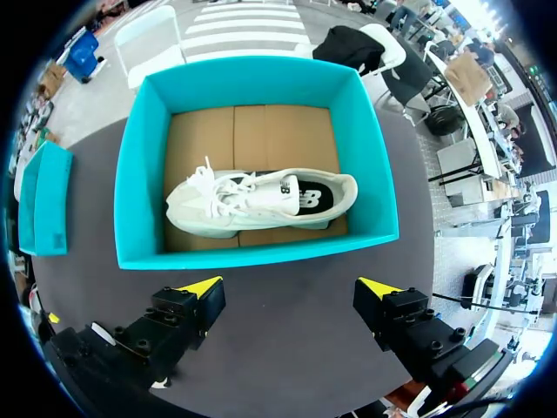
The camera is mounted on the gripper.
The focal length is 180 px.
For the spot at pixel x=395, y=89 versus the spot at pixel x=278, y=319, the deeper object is the spot at pixel x=395, y=89.
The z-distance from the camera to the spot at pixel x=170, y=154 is 0.290 metres.
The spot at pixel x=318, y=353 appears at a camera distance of 0.321 metres.
